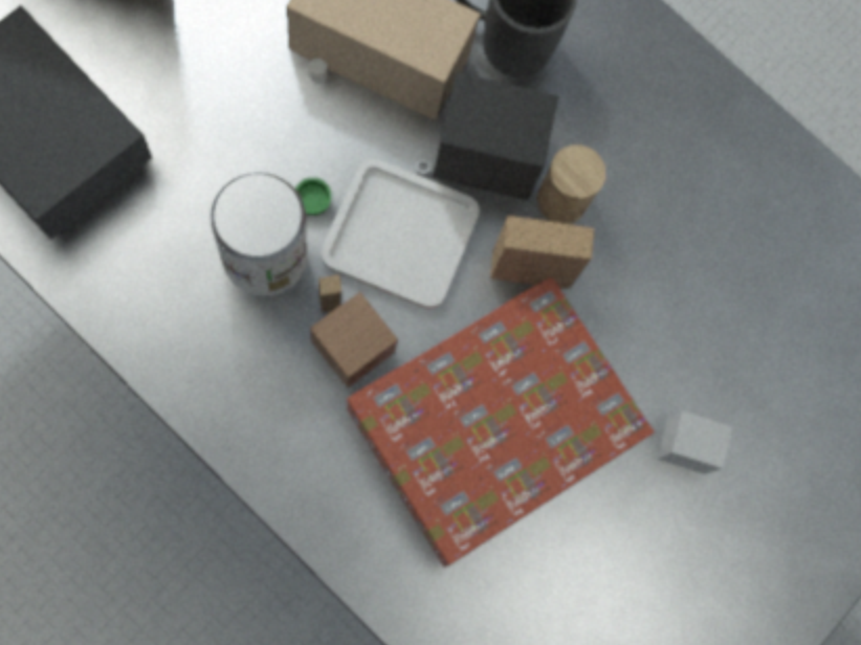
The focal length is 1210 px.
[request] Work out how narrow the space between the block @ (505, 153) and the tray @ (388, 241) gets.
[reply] 0.3 inches
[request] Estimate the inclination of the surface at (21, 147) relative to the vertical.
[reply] 90°
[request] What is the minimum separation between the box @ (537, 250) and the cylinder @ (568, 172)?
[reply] 1.3 inches
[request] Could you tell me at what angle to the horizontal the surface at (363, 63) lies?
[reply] 90°
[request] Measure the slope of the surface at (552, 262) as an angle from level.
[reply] 89°
